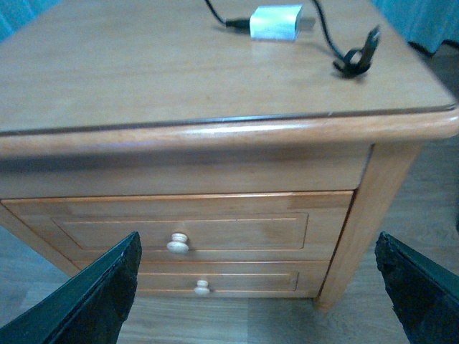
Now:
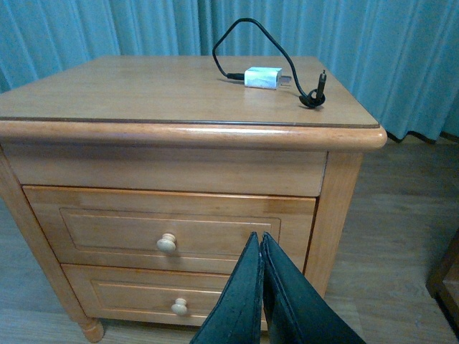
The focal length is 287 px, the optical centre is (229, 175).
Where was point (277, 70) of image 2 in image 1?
[296, 11]
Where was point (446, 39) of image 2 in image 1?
out of view
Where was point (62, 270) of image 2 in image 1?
[75, 265]
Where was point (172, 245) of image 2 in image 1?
[183, 246]
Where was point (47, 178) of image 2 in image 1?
[25, 191]
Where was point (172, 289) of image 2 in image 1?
[192, 274]
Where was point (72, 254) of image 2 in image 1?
[80, 253]
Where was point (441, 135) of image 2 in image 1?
out of view
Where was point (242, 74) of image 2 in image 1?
[246, 21]
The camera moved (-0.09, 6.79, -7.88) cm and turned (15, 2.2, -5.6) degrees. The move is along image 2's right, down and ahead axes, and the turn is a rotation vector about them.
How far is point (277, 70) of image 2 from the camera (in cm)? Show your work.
In image 1: (296, 11)
Lens distortion: small
Corrected for the turn = (296, 11) rotated by (-15, -2.2, 5.6) degrees = (289, 106)
Parallax in y = 106 − 70 = 36 px
Pixels from centre = 106 − 175 = -69 px
Depth = (focal length × move down − pixels from centre × move ahead) / parallax = (287 × 6.79 − (-69) × (-7.88)) / 36 = (1948.73 − 543.72) / 36 = 1405.01 / 36 = 39.0 cm
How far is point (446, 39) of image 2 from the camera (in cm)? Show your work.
In image 1: out of view, so can't triangulate
Depth by eye ≈ 112.4 cm
